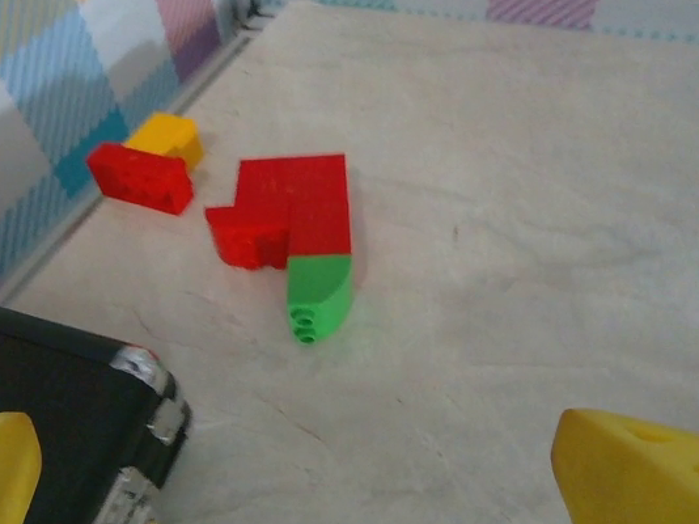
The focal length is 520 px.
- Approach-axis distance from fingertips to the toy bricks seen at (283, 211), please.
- Approx. 18.8 centimeters.
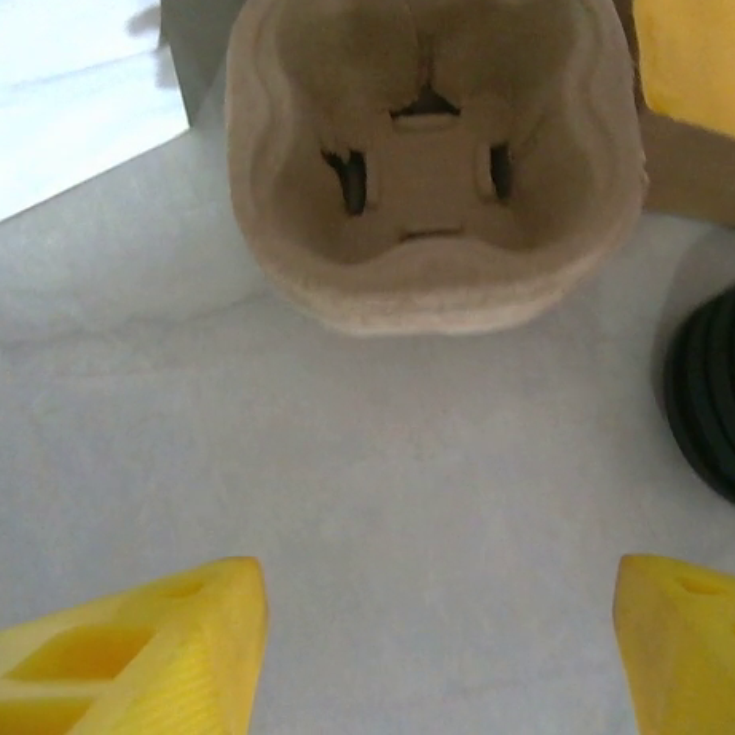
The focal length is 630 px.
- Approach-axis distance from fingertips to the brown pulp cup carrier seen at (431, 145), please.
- Approx. 14.1 centimeters.
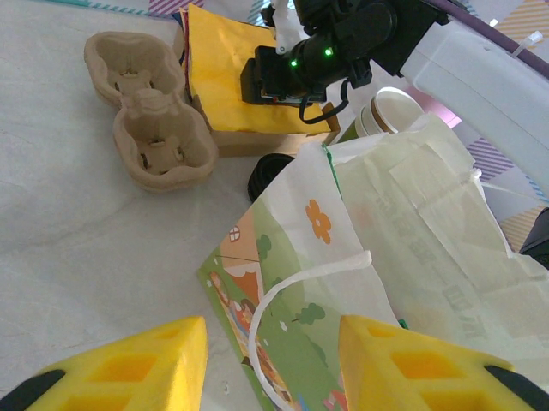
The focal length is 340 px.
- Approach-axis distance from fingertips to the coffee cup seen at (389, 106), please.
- Approx. 38.5 centimeters.
